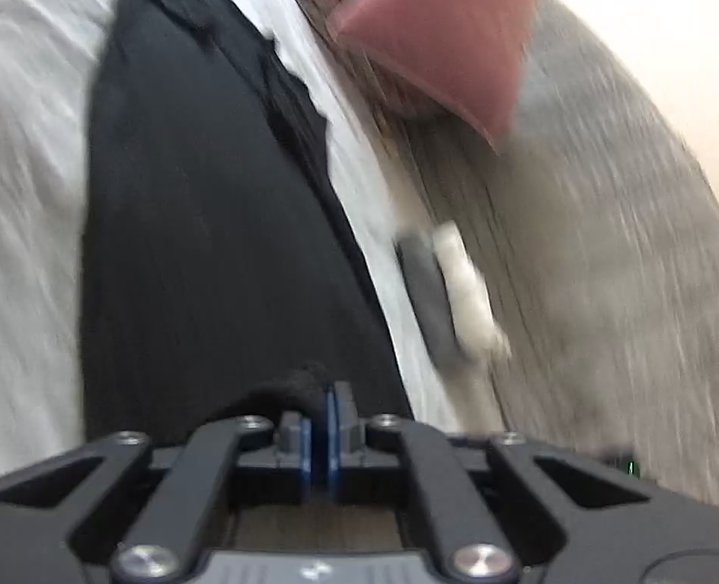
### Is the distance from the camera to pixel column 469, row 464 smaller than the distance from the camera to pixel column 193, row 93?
yes

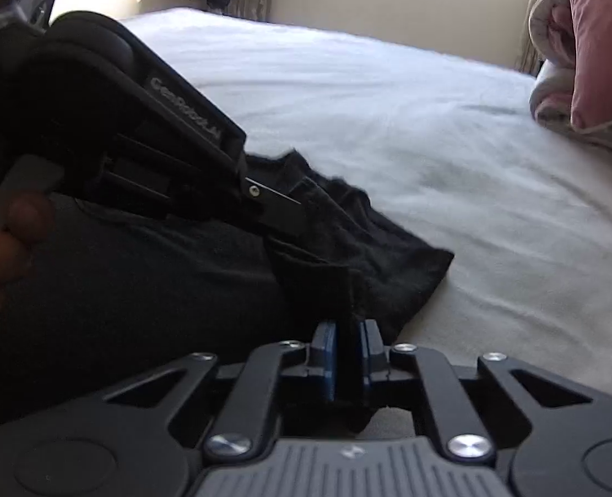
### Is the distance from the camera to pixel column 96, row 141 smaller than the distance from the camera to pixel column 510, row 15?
yes

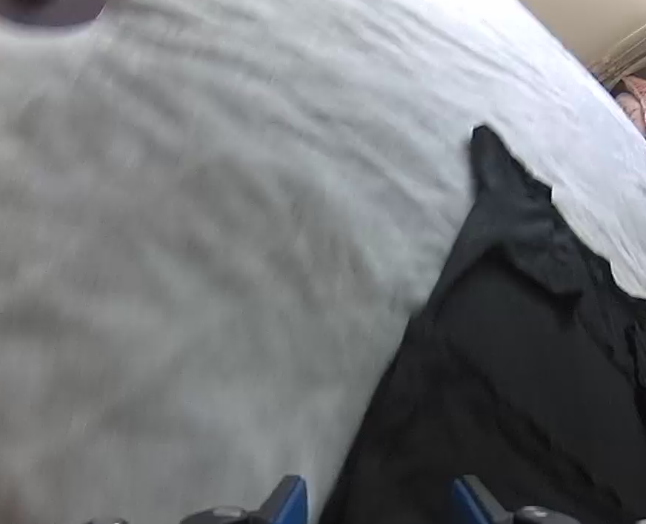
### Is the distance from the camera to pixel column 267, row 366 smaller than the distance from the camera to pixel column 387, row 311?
yes

